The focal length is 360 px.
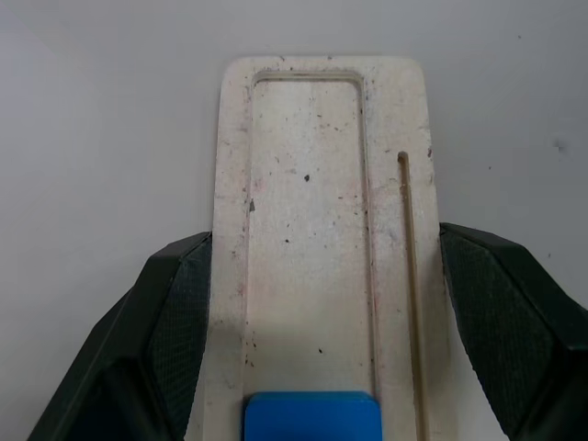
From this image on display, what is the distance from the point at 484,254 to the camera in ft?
0.25

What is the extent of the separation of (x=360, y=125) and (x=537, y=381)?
7.4cm

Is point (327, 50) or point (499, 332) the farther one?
point (327, 50)

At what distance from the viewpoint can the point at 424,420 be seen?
8.4 cm

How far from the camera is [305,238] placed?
3.92 inches

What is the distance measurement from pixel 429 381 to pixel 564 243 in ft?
0.19

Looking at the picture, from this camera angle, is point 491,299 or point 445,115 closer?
point 491,299

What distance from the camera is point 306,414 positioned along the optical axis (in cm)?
8.1

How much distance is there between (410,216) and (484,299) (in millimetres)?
29

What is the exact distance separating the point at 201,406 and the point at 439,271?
69 mm

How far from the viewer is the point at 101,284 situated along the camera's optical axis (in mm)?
94

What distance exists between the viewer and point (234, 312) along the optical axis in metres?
0.09

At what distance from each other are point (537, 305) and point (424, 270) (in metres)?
0.03

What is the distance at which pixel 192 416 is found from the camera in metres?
0.09

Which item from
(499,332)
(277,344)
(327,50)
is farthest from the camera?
(327,50)

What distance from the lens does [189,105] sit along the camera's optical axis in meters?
0.11

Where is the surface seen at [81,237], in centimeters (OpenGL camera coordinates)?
(-5.7, -0.4, -9.7)

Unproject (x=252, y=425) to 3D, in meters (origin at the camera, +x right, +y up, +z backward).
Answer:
(-0.009, -0.046, -0.080)

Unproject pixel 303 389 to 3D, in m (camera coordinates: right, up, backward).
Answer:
(0.003, -0.041, -0.089)

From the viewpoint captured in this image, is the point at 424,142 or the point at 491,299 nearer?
the point at 491,299

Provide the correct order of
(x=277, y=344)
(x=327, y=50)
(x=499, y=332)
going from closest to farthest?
(x=499, y=332)
(x=277, y=344)
(x=327, y=50)

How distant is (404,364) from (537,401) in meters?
0.03

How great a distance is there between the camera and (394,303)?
92 mm
